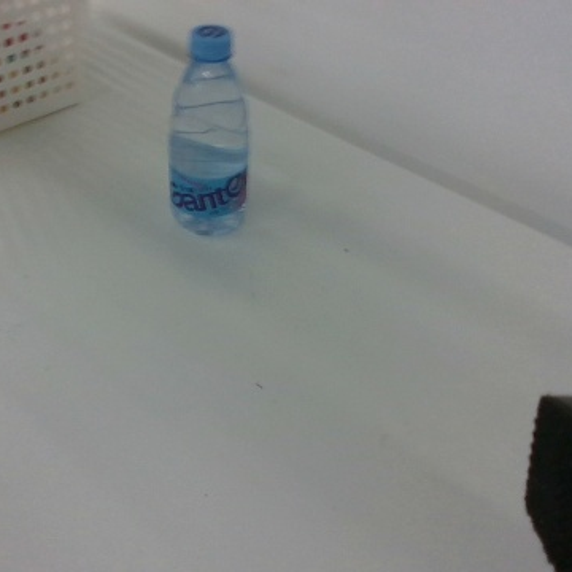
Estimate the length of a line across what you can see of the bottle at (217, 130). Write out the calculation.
Physical span ≈ 6.0 cm
Endpoints: (170, 130), (247, 130)
Apparent span = 247 - 170 = 77 px
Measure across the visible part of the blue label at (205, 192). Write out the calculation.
Physical span ≈ 6.1 cm
Endpoints: (171, 192), (244, 194)
Apparent span = sqrt((244 - 171)^2 + (194 - 192)^2) = 73 px
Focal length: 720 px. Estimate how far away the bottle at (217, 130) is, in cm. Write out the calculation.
Distance = focal length * physical span / apparent span = 720 * 6.0 / 77 = 56.1 cm
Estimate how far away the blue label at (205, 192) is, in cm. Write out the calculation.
Distance = focal length * physical span / apparent span = 720 * 6.1 / 73 = 60.2 cm
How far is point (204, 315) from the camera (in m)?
0.547
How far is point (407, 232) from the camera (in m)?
0.634
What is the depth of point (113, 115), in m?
0.759
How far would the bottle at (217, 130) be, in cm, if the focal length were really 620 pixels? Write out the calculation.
Distance = focal length * physical span / apparent span = 620 * 6.0 / 77 = 48.3 cm
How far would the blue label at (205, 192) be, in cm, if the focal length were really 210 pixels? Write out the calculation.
Distance = focal length * physical span / apparent span = 210 * 6.1 / 73 = 17.5 cm
